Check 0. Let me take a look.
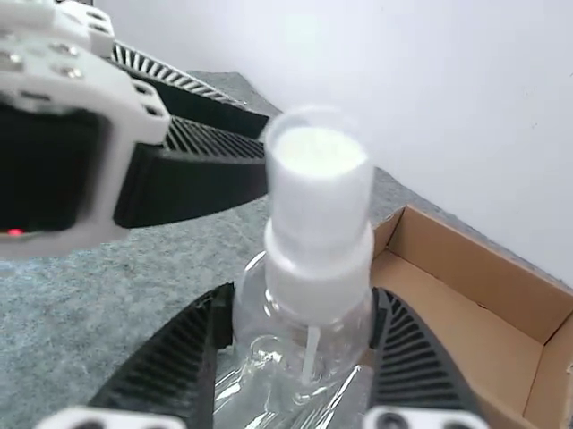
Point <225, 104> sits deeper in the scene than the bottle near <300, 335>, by 30 millimeters.
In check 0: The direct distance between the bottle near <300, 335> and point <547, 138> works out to 491 millimeters.
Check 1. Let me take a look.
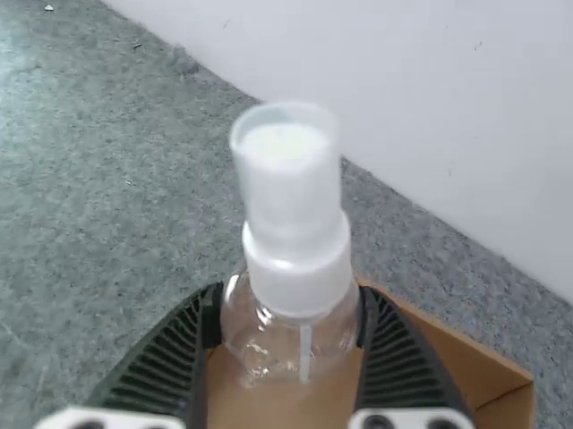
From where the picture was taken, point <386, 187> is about 406 millimeters away.
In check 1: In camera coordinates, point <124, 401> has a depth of 80 millimeters.
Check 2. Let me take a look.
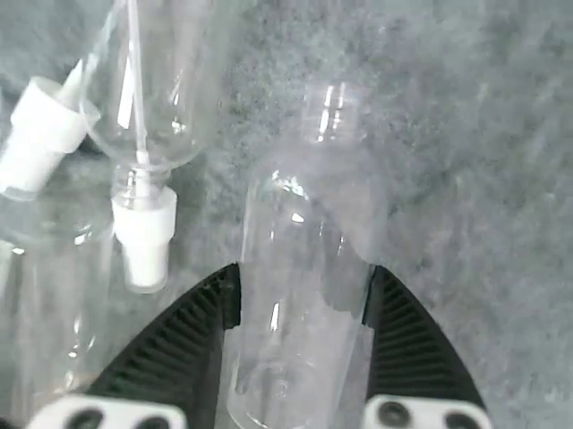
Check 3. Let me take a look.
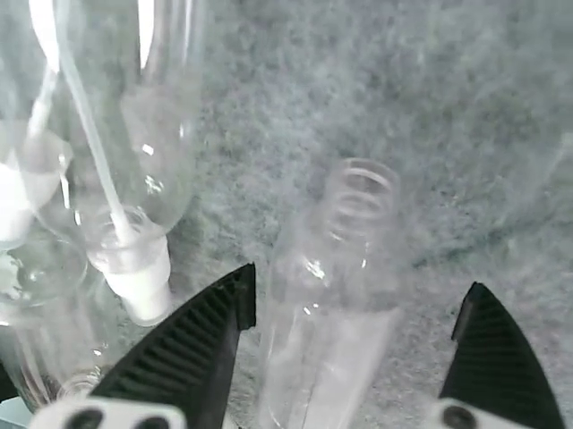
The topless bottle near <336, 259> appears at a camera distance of 138 millimeters.
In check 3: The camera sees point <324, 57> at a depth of 103 millimeters.
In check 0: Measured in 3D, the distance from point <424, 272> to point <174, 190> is 393 millimeters.
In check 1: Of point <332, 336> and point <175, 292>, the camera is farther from point <175, 292>.
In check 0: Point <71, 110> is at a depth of 82 millimeters.
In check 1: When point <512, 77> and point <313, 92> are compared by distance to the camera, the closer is point <512, 77>.
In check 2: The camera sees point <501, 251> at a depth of 177 millimeters.
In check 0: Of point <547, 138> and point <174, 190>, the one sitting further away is point <547, 138>.
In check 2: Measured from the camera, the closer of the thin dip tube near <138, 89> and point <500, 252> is the thin dip tube near <138, 89>.
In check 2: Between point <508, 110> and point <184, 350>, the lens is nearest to point <184, 350>.
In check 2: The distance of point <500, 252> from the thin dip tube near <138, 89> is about 163 millimeters.
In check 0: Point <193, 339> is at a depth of 101 millimeters.
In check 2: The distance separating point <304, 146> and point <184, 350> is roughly 88 millimeters.
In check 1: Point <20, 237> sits 283 millimeters from the camera.
